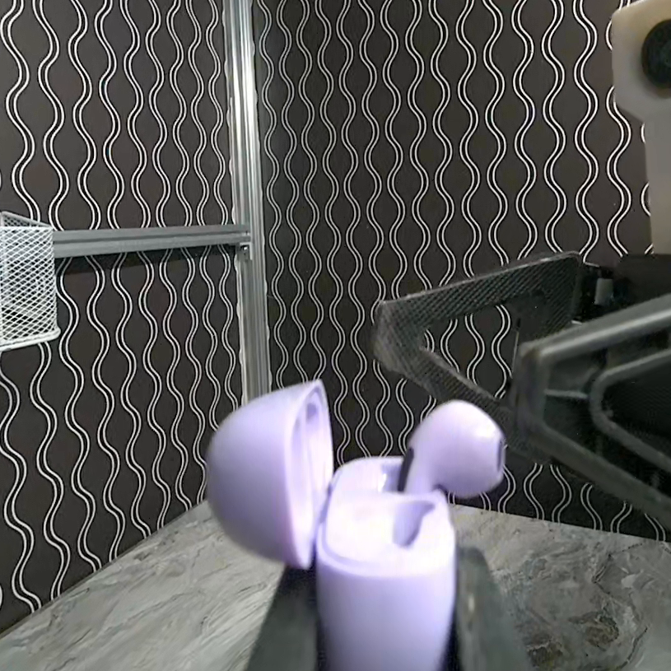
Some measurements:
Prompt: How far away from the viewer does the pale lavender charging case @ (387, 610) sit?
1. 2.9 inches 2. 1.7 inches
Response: 1

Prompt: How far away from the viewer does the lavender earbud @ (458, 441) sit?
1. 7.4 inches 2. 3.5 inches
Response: 2

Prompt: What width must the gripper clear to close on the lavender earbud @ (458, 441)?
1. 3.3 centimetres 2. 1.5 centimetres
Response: 2

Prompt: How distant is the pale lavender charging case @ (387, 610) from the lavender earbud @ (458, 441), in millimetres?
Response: 25 millimetres

